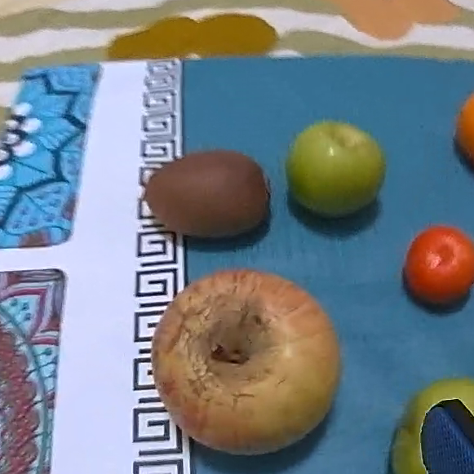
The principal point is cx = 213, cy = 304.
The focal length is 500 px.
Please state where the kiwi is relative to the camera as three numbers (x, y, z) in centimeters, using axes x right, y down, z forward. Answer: (-0.4, -3.2, 24.9)
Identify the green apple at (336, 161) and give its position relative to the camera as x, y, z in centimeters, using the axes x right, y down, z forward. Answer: (6.1, -4.8, 24.1)
